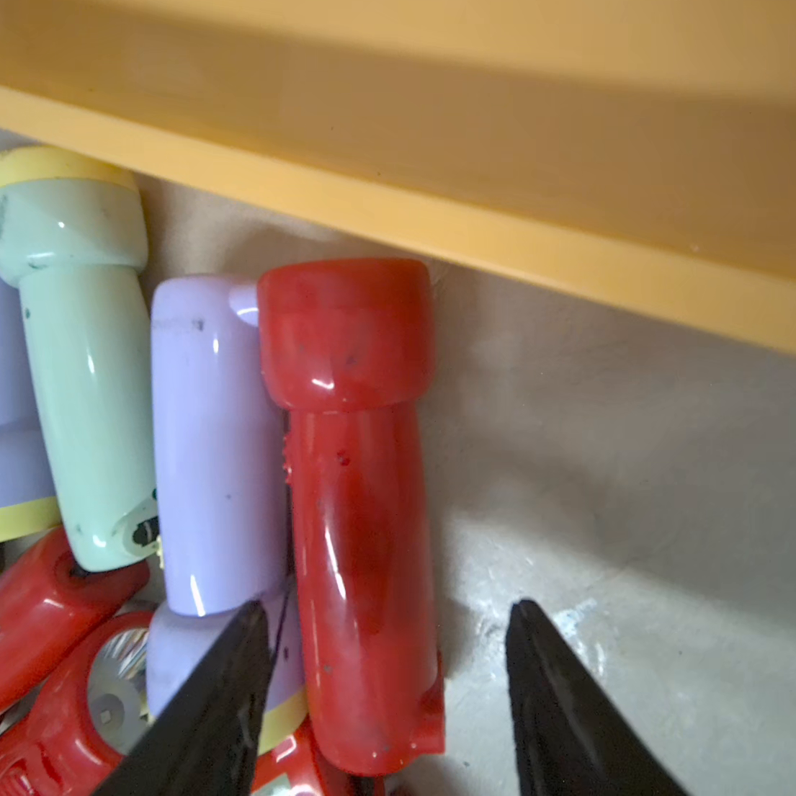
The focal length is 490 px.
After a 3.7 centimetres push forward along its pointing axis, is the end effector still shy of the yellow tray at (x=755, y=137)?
yes
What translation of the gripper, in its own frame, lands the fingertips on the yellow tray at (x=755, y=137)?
8.8 centimetres right, 8.0 centimetres up and 6.7 centimetres forward
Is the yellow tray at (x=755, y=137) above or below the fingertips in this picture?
above
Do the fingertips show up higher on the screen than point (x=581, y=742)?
yes
